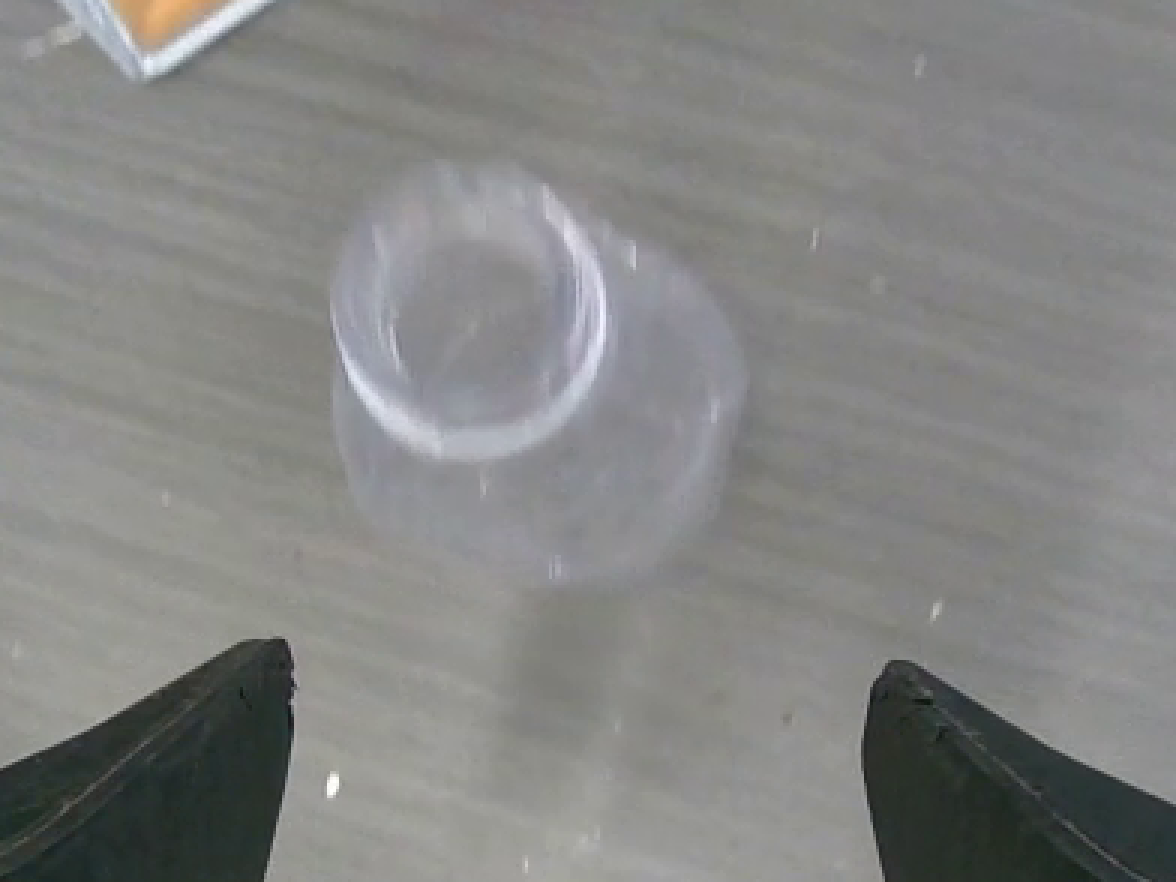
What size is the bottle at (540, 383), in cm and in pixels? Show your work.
Real size ≈ 12.1 cm
Edges: (332, 305), (728, 454)
Size in pixels = √((728 - 332)² + (454 - 305)²) = 423 px
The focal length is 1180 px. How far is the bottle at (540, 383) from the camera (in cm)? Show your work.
Distance = focal length · real size / size in pixels = 1180 · 12.1 / 423 = 33.8 cm
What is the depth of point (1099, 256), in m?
0.320
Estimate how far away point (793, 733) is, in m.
0.318
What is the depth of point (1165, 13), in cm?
32.4
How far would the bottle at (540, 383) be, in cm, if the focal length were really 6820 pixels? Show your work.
Distance = focal length · real size / size in pixels = 6820 · 12.1 / 423 = 195.1 cm
